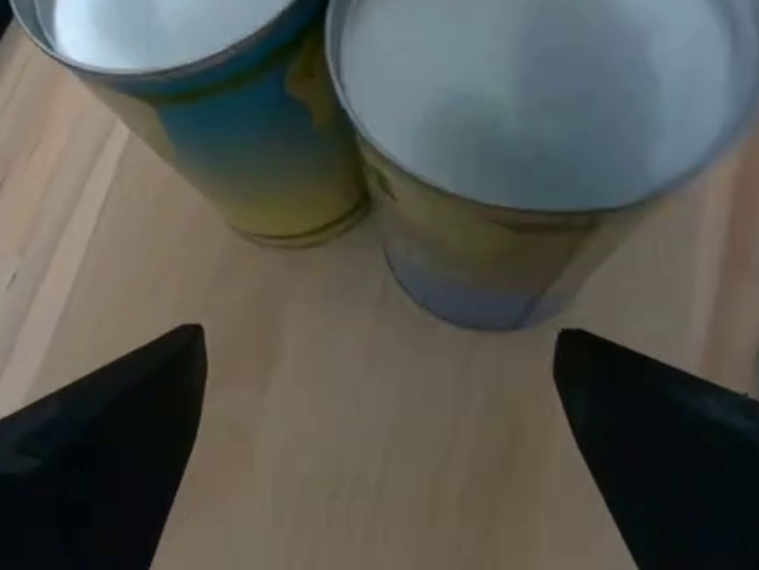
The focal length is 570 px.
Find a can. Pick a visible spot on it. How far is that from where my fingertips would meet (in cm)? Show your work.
Where the fingertips would meet: at (393, 359), depth: about 11.0 cm
Can: at (553, 83), depth: about 8.5 cm
Ahead = object depth - fingertip depth = 8.5 - 11.0 = -2.5 cm
Right of the fingertips: about 2.2 cm
Down from the fingertips: about -4.6 cm
Straight-line distance = sqrt(ahead^2 + right^2 + down^2) = sqrt((-2.5)^2 + 2.2^2 + (-4.6)^2) = 5.7 cm
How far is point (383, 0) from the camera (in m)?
0.095
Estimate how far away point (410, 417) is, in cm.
16.6
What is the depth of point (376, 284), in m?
0.179
